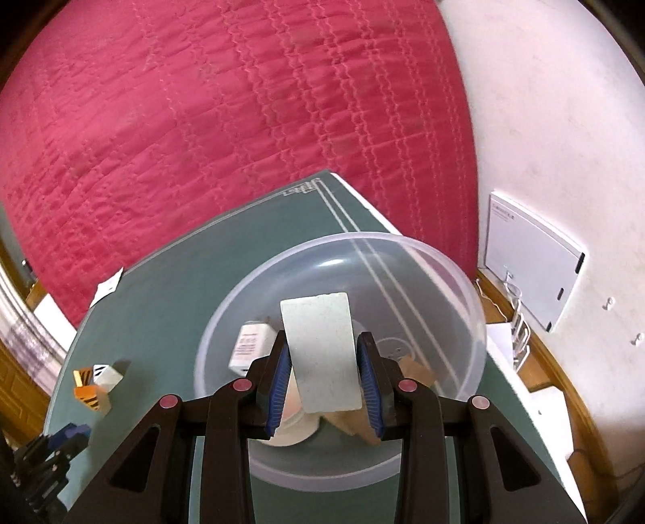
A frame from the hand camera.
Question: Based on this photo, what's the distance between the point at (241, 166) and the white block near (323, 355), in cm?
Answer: about 56.5 cm

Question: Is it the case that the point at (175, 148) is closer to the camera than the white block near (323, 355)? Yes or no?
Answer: no

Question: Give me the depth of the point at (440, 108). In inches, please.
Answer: about 21.1 in

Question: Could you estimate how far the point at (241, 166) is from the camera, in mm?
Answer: about 544 mm

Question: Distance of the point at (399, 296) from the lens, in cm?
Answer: about 21.5 cm

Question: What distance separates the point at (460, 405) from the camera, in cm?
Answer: about 6.8 cm

